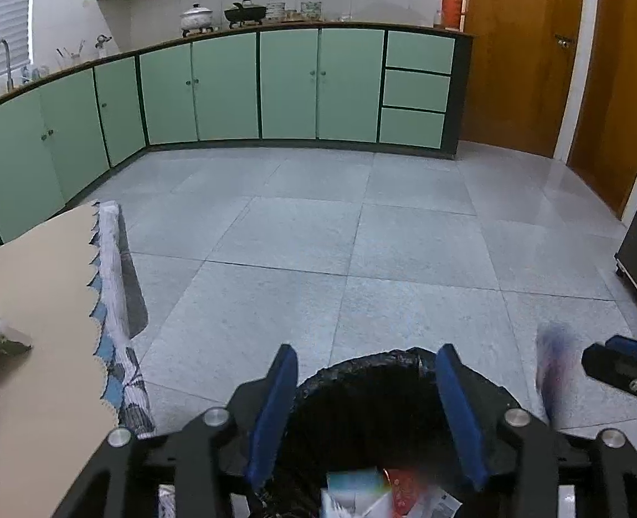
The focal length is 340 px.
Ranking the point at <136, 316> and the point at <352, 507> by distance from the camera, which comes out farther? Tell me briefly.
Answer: Farther: the point at <136, 316>
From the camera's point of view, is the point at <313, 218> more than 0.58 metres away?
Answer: Yes
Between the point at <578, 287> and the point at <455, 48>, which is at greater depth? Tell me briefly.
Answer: Looks like the point at <455, 48>.
